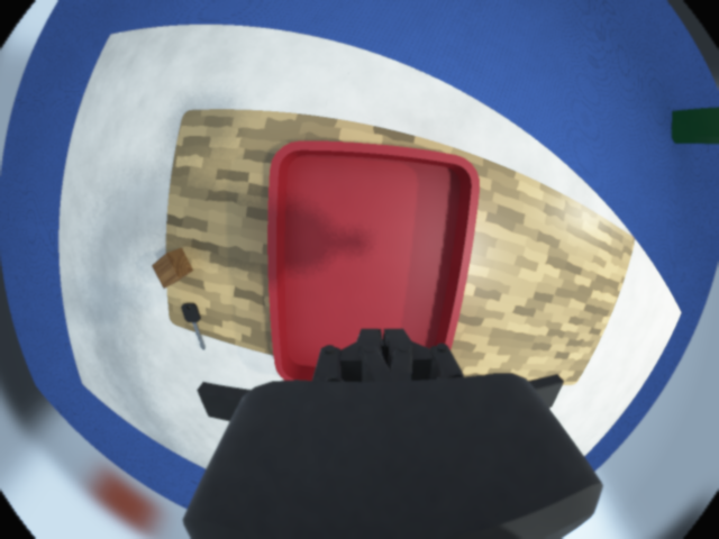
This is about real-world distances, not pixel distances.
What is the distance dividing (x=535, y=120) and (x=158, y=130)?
128.0 cm

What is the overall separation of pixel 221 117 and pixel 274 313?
17.6cm

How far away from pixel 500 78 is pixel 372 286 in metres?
1.170

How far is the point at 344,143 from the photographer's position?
0.536 ft

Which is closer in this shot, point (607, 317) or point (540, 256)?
point (540, 256)

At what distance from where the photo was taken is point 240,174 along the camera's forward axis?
7.59 inches

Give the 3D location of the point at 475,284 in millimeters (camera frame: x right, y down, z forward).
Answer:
(104, 14, 218)

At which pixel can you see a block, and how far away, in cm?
[172,267], 18.9 cm

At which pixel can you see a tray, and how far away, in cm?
(365, 246), 20.7 cm

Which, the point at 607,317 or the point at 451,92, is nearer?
the point at 451,92

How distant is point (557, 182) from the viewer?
0.628 ft

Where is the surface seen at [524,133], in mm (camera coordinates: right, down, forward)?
(148, -123, 180)

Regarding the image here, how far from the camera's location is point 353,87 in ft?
0.572

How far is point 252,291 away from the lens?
221mm

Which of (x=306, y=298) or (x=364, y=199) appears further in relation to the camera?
(x=306, y=298)

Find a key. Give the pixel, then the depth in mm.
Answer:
[193, 318], 226 mm

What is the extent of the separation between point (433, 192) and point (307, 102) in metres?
0.125

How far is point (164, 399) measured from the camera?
0.270 metres

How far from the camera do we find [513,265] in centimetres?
21.3

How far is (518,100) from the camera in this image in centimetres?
81.5
